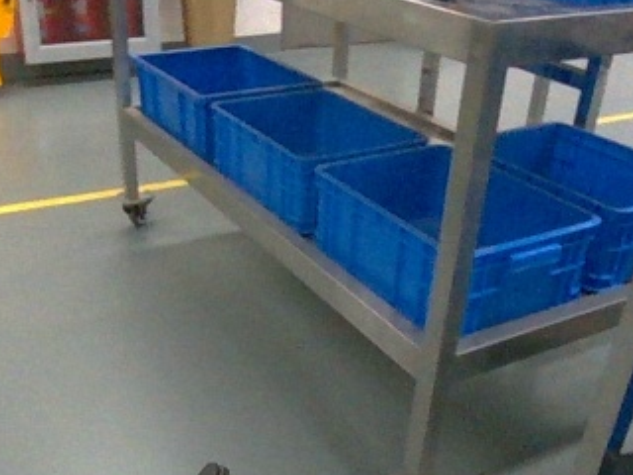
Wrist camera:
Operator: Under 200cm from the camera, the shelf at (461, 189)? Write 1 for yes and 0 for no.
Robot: 1
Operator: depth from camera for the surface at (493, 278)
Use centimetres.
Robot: It's about 127.4cm away.
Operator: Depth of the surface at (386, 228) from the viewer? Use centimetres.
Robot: The camera is 136.1cm from the surface at (386, 228).
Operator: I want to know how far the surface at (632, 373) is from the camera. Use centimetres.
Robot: 100.2cm or so.
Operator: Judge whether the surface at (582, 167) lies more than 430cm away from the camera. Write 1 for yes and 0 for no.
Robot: 0
